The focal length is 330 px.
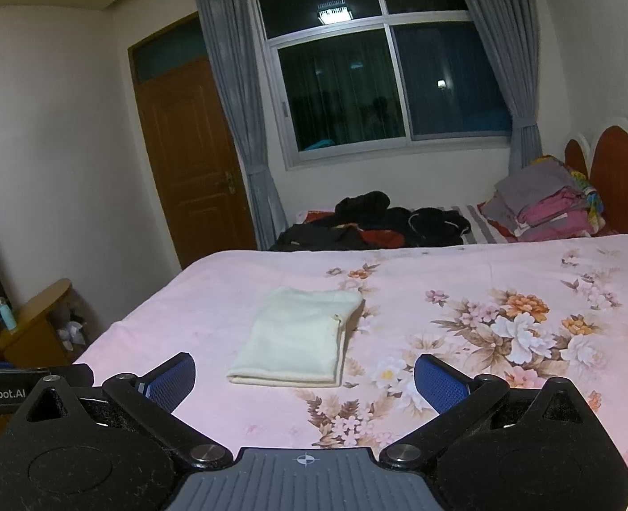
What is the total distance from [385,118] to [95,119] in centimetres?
220.8

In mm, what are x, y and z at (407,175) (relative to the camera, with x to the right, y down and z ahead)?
(641, -549, 2178)

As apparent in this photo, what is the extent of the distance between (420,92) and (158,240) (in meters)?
2.469

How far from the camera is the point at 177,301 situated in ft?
2.664

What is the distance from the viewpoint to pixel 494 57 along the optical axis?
1643mm

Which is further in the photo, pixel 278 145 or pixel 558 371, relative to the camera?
pixel 278 145

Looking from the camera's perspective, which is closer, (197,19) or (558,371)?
(558,371)

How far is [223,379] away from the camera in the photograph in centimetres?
52.0

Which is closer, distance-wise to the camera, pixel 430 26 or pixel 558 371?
pixel 558 371

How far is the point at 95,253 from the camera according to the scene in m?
2.103

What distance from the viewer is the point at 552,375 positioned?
1.232ft

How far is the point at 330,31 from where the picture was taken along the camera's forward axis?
76.55 inches

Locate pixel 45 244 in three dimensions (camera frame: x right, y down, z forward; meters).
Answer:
(-1.769, -0.103, 1.674)

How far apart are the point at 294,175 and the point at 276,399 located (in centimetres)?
205.4

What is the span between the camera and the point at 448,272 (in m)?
0.735

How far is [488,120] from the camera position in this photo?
193.0cm

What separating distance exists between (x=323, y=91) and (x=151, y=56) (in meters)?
1.518
